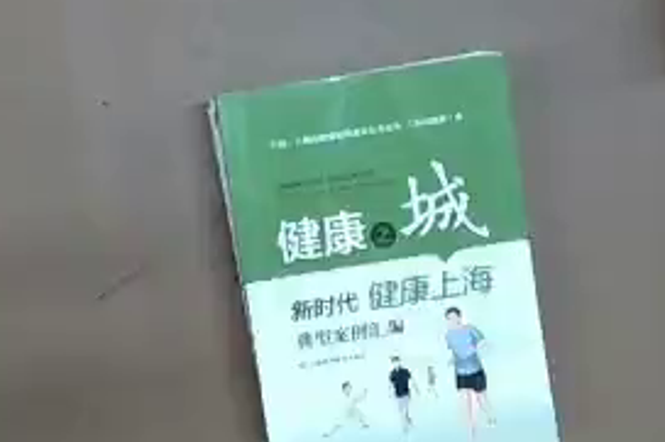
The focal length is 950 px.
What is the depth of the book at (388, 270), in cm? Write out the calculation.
Actual size ≈ 17.2 cm
Endpoints: (244, 292), (529, 249)
Size in the image = √((529 - 244)² + (292 - 249)²) = 288 px
Distance from the camera = focal length × actual size / size in the image = 950 × 17.2 / 288 = 56.7 cm
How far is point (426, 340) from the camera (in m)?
0.565
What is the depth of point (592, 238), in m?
0.610
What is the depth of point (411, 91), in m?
0.558
